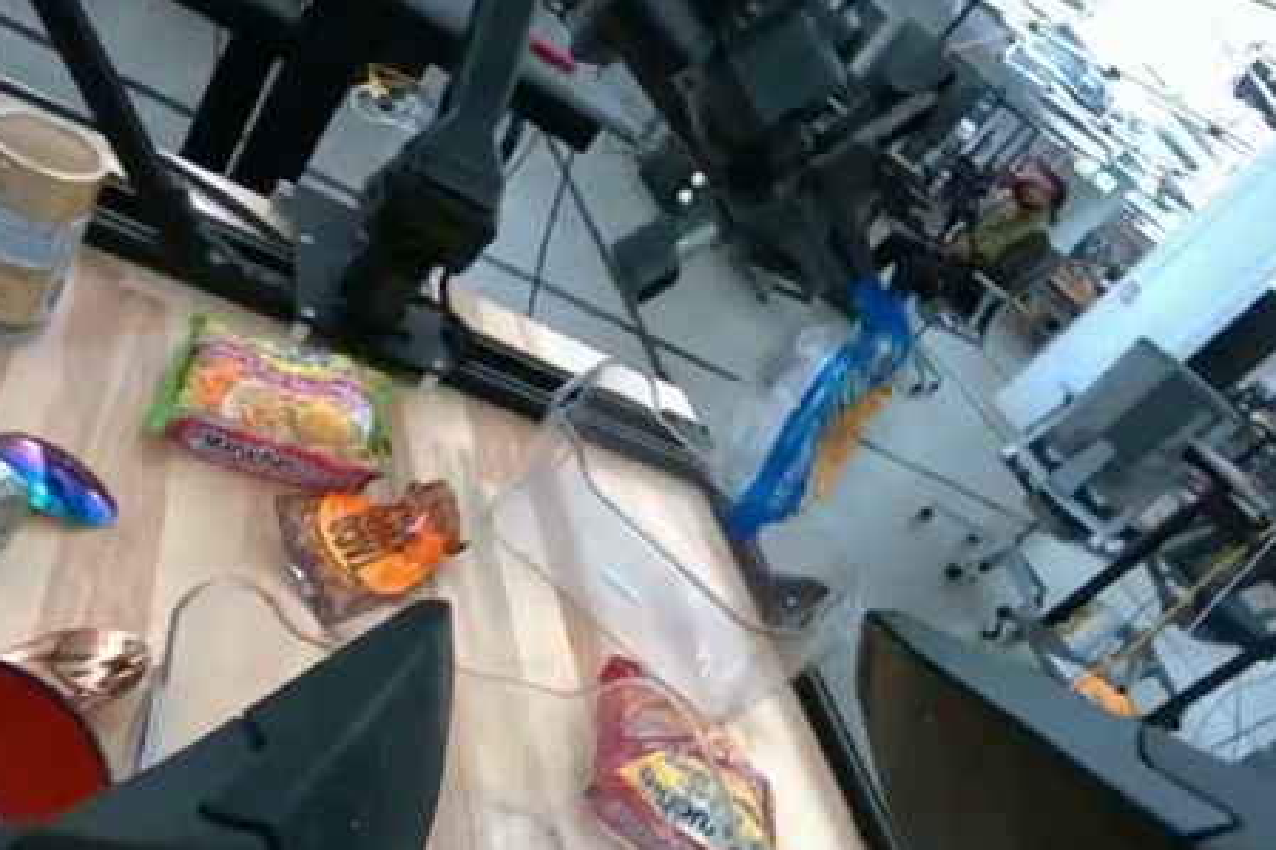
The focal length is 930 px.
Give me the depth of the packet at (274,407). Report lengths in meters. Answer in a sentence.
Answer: Measured from the camera, the packet at (274,407) is 0.548 meters away.
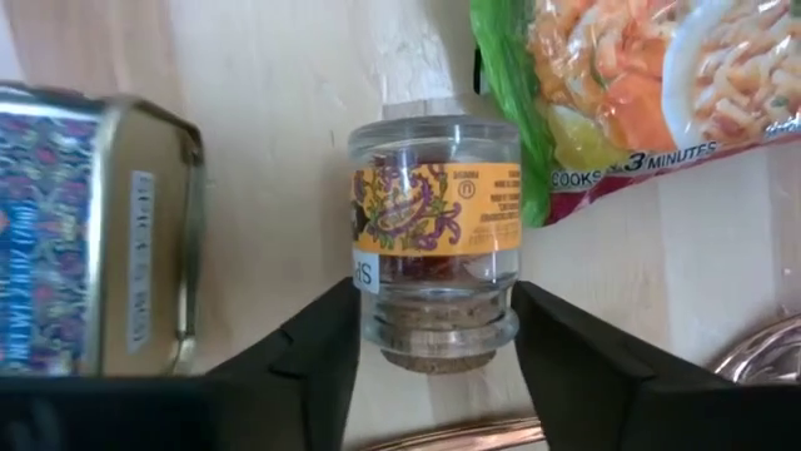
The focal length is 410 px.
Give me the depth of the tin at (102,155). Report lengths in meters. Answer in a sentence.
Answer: Measured from the camera, the tin at (102,155) is 0.070 meters away.
